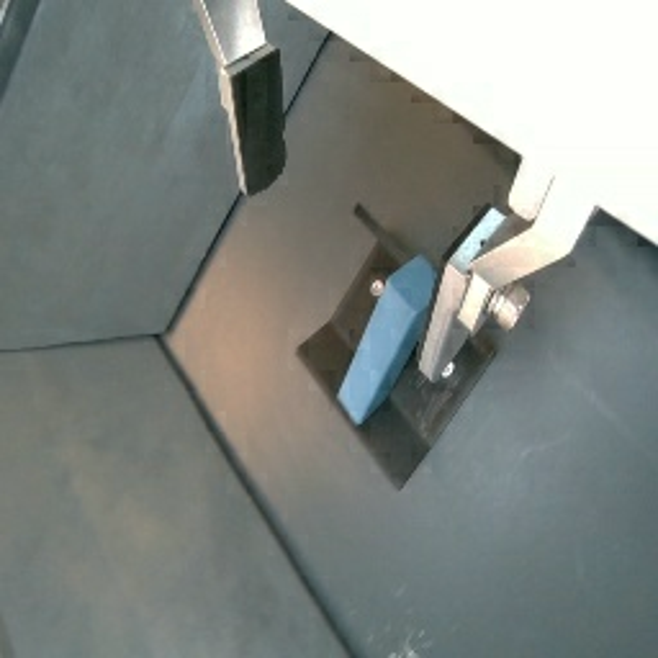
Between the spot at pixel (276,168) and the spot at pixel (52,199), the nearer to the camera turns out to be the spot at pixel (276,168).
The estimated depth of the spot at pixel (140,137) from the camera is 15 inches.
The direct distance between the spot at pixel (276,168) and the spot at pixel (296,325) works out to 9 inches.
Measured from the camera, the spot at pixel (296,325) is 15 inches away.
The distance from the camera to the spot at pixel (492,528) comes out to 12 inches.
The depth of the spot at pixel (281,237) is 16 inches.
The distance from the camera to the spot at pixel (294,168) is 15 inches.
